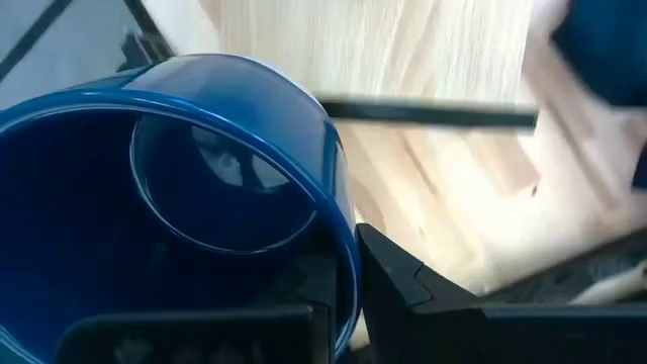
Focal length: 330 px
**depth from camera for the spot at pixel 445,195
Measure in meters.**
0.350 m

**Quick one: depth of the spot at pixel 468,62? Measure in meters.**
0.196 m

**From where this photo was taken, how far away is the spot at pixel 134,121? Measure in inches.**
5.2 in

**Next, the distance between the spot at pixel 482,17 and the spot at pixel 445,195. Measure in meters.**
0.198 m

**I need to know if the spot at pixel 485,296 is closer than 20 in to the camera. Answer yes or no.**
yes

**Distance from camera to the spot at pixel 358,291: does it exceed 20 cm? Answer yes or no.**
no

